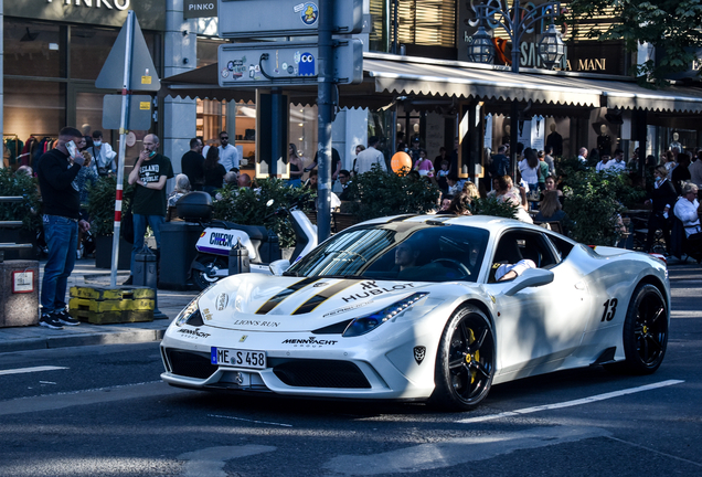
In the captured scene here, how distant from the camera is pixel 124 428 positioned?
6086 millimetres

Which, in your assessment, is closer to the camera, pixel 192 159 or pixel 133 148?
pixel 192 159

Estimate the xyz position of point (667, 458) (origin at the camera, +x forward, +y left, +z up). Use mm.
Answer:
(5520, -1634, -1138)

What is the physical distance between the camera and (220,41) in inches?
997

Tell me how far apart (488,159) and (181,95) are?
8.83 meters

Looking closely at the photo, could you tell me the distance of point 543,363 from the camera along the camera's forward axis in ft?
24.1

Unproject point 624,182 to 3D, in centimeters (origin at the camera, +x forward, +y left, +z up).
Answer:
(1864, -477, 97)

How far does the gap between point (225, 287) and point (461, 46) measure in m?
28.4

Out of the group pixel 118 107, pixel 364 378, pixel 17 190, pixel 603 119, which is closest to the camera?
pixel 364 378

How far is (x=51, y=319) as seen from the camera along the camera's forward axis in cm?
1044

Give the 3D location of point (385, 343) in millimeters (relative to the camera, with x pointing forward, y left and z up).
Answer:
(6109, -199, -603)

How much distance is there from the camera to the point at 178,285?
13.9m

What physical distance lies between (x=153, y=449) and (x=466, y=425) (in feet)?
5.97

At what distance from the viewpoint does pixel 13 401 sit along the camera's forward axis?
23.0ft

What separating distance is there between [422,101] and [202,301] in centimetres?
1554

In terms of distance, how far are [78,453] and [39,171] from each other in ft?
18.3

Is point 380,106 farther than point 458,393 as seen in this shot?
Yes

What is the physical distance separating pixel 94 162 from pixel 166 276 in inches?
268

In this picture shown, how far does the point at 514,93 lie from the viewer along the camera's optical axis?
1777 centimetres

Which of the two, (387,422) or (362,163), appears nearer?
(387,422)

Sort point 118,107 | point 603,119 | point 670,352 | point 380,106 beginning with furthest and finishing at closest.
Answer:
point 603,119, point 380,106, point 118,107, point 670,352

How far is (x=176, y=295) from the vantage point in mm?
13500

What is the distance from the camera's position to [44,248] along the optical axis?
57.4ft
